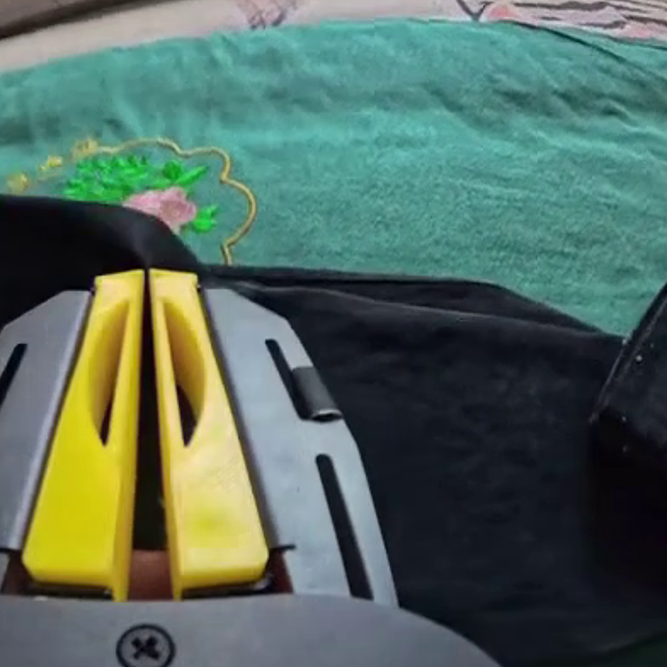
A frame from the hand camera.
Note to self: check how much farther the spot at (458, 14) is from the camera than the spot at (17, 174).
15.2 cm
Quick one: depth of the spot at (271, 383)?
8.8 cm
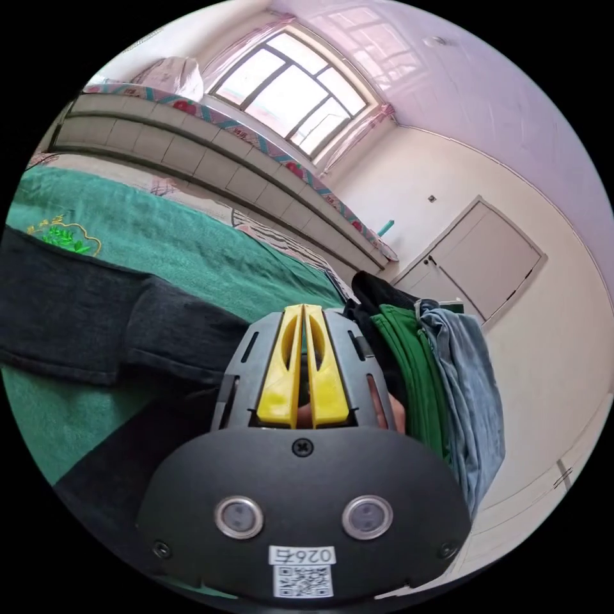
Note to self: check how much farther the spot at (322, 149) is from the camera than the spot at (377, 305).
214.9 cm
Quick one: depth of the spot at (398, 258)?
204.4 cm
